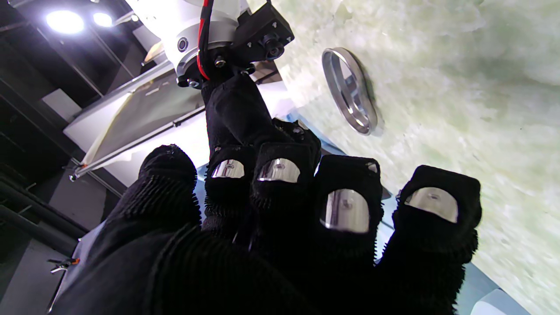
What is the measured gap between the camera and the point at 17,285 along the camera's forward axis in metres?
1.519

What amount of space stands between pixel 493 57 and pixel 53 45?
180.26 inches

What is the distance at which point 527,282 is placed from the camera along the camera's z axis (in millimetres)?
337

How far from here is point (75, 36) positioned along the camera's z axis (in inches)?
142.83

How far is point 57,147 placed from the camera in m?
2.472

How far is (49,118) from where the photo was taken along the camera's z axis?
8.484 ft

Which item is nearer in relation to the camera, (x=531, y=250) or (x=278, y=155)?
(x=278, y=155)

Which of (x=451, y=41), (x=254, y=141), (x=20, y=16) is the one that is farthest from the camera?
(x=20, y=16)

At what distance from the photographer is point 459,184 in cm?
7.2

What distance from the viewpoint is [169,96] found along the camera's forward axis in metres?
1.788

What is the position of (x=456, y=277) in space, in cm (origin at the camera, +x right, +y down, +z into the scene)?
(5.2, 3.5, 6.8)

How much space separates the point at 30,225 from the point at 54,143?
108.2cm

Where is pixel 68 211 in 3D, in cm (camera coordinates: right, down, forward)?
(-205.2, 54.4, 232.6)

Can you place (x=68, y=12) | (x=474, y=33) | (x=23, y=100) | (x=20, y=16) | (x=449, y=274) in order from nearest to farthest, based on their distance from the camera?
(x=449, y=274) < (x=474, y=33) < (x=23, y=100) < (x=20, y=16) < (x=68, y=12)

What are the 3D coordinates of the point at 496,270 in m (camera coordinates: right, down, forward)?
(0.364, 0.188, 0.390)

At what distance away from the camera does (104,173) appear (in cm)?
317.9

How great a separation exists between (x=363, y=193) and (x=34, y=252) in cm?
253.9

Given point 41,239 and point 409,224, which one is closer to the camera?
point 409,224

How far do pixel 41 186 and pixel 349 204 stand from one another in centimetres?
337.2

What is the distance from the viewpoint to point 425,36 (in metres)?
0.261

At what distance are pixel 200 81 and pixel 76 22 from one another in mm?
4891

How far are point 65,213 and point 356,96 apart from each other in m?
2.908

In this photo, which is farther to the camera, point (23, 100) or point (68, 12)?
point (68, 12)
